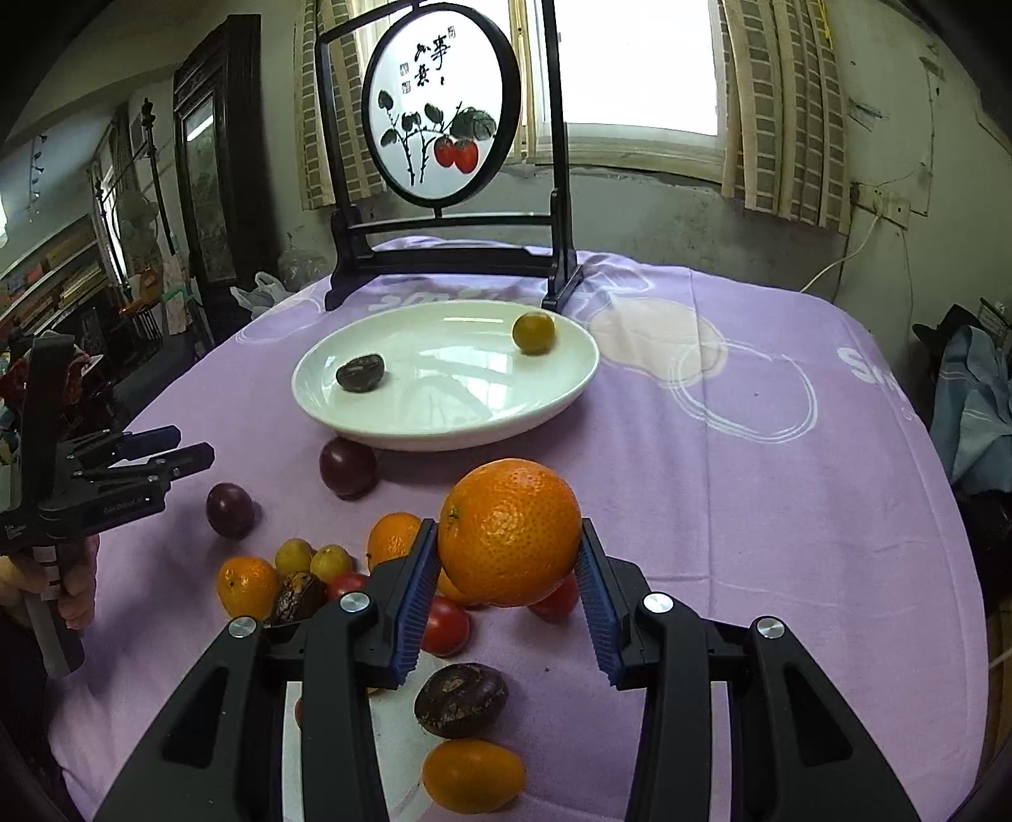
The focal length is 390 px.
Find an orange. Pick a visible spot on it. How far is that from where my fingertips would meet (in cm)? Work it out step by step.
Where the fingertips would meet: pixel (510, 538), depth ≈ 12.9 cm
Orange: pixel (511, 518), depth ≈ 9.7 cm
Ahead = object depth - fingertip depth = 9.7 - 12.9 = -3.2 cm
Right of the fingertips ≈ 0.0 cm
Down from the fingertips ≈ -1.5 cm
Total distance = √(ahead² + right² + down²) = √((-3.2)² + 0.0² + (-1.5)²) = 3.5 cm
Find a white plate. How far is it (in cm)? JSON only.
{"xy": [458, 384], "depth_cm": 33.7}
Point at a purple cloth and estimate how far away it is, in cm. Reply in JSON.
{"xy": [743, 449], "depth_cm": 25.1}
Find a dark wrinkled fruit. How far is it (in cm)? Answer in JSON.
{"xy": [462, 697], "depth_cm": 13.0}
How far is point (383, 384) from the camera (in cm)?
34.2
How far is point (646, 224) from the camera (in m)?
0.89
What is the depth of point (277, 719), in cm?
5.2
